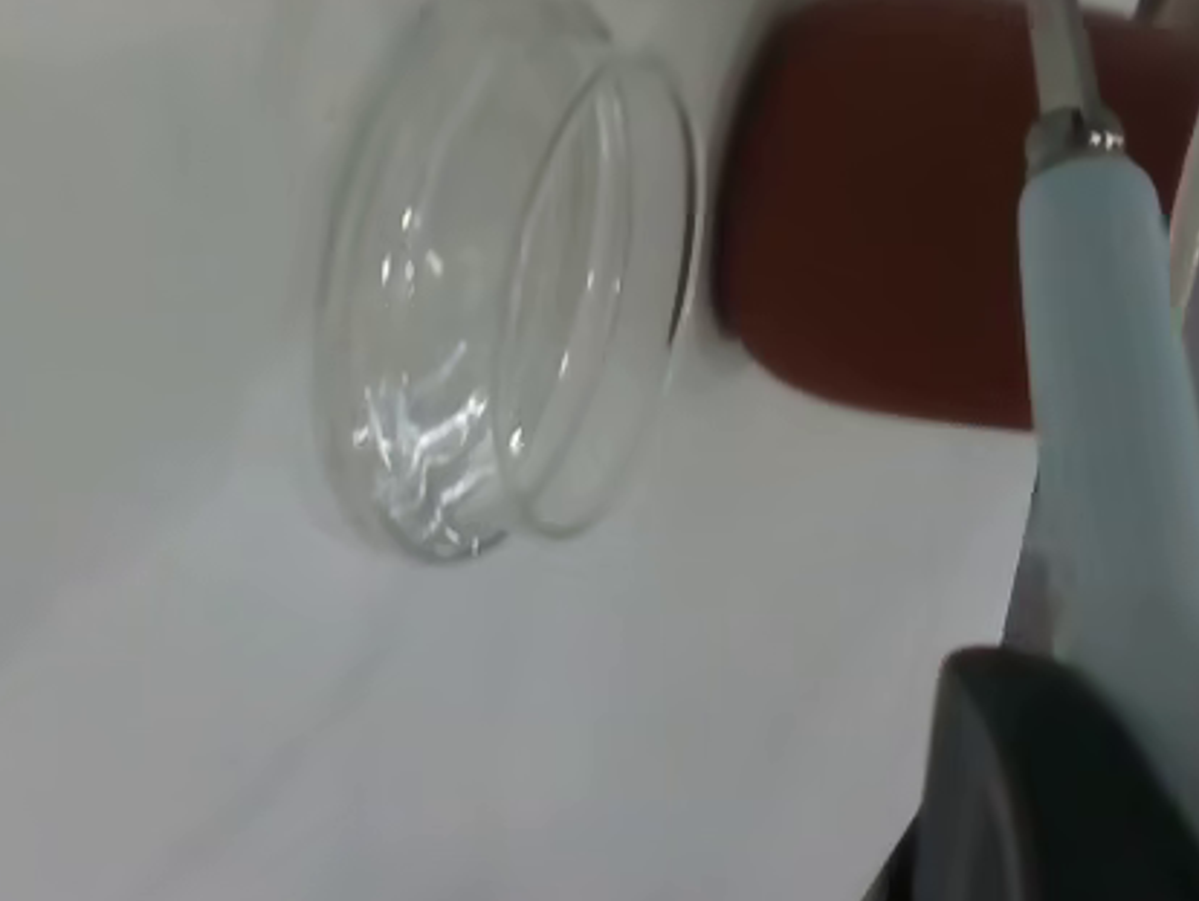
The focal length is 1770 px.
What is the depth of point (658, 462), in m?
0.378
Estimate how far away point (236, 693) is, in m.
0.245
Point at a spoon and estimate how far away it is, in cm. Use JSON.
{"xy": [1125, 412], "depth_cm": 12.0}
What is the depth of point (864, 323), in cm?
35.6
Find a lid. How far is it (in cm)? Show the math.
Location: (502, 308)
Edges: (417, 553), (584, 10)
Size in the image = √((584 - 417)² + (553 - 10)²) = 568 px
True size ≈ 9.3 cm
Distance from the camera = focal length × true size / size in the image = 1770 × 9.3 / 568 = 29.0 cm
